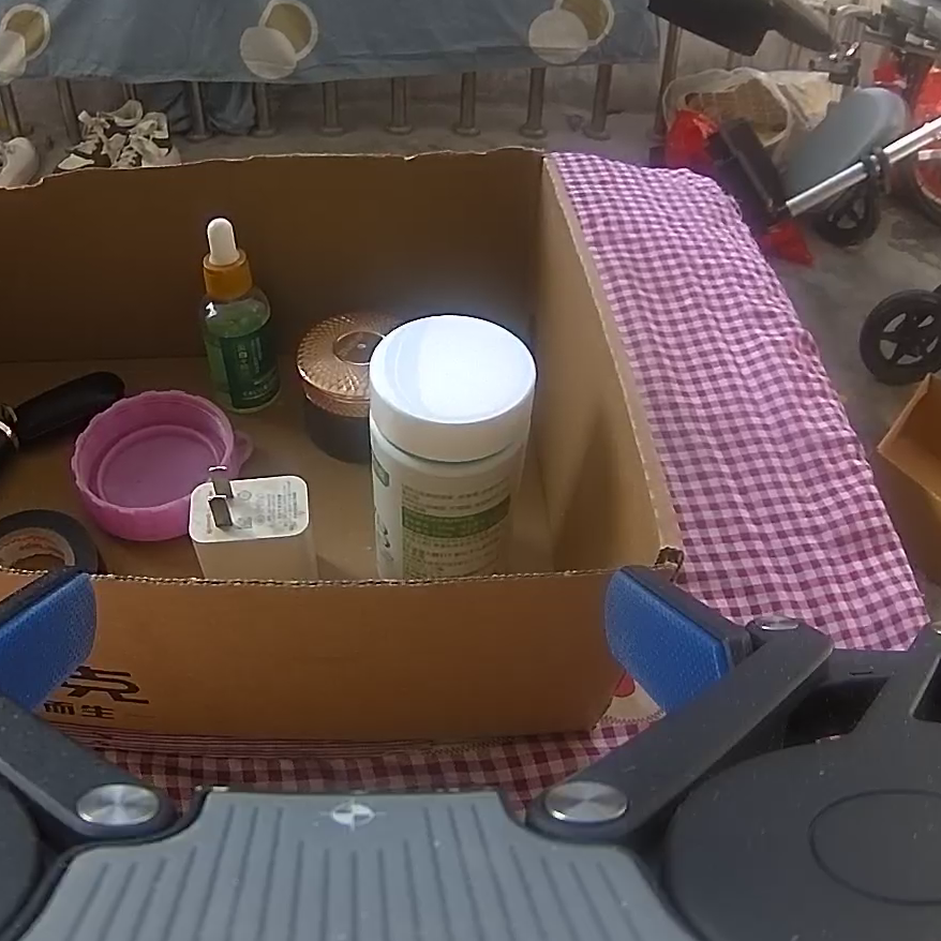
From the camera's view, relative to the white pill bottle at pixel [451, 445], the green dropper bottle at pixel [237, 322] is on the left.
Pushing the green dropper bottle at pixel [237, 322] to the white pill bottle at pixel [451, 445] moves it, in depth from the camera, closer
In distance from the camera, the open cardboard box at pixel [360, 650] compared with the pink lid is closer.
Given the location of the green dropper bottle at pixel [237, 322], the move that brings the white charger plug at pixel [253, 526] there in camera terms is 16 mm left, 75 mm up and 74 mm forward.
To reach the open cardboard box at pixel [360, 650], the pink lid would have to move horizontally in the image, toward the right.
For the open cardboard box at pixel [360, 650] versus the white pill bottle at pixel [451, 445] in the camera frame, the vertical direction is down.
